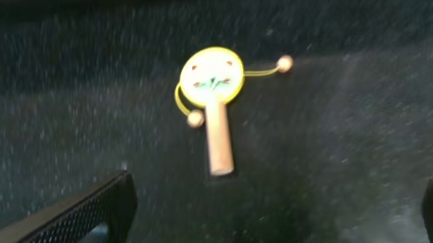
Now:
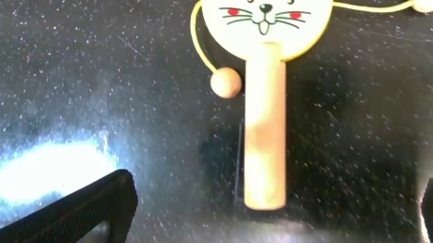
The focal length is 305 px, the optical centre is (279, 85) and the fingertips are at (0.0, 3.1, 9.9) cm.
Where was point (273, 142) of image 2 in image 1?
[223, 137]
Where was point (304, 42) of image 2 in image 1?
[232, 91]
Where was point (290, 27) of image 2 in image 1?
[225, 86]
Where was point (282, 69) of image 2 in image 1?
[224, 107]
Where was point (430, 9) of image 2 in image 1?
[287, 69]
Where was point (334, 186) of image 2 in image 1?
[260, 162]
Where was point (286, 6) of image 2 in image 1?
[222, 77]
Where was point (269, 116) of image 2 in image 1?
[219, 125]
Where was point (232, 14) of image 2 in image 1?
[196, 85]
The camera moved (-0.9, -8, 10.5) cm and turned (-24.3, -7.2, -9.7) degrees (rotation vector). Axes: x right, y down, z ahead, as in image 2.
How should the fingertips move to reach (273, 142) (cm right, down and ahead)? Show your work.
Same point in image 1: (223, 137)
Lens distortion: small
Corrected for the turn = (223, 137) rotated by (24.3, 7.2, 9.7) degrees = (265, -1)
Shift in y = -1 - 142 = -143 px
Pixels from centre = -1 - 85 = -86 px
Depth = (focal length · move down - pixels from centre · move ahead) / shift = (305 · (-8) - (-86) · 10.5) / (-143) = (-2440 - (-903)) / (-143) = -1537 / (-143) = 10.7 cm
Right of the camera = (x - centre x) · depth / focal length = (273 - 279) · 10.7 / 305 = -0.2 cm
Down from the camera = (y - centre y) · depth / focal length = (142 - 85) · 10.7 / 305 = 2.0 cm
Offset = (right, down, depth) - fingertips = (-0.2, 2.0, 10.7) - (0.0, 3.1, 9.9) = (-0.2, -1.1, 0.8) cm
If I closed now, would that point be between the fingertips? maybe
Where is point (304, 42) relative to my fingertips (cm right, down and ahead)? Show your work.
Same point in image 1: (232, 91)
Lens distortion: small
Corrected for the turn = (232, 91) rotated by (24.3, 7.2, 9.7) degrees = (280, -50)
Shift in y = -50 - 42 = -92 px
Pixels from centre = -50 - 85 = -135 px
Depth = (focal length · move down - pixels from centre · move ahead) / shift = (305 · (-8) - (-135) · 10.5) / (-92) = (-2440 - (-1417.5)) / (-92) = -1022.5 / (-92) = 11.1 cm
Right of the camera = (x - centre x) · depth / focal length = (304 - 279) · 11.1 / 305 = 0.9 cm
Down from the camera = (y - centre y) · depth / focal length = (42 - 85) · 11.1 / 305 = -1.6 cm
Offset = (right, down, depth) - fingertips = (0.9, -1.6, 11.1) - (0.0, 3.1, 9.9) = (0.9, -4.7, 1.2) cm
If I closed now, would that point be between the fingertips? no
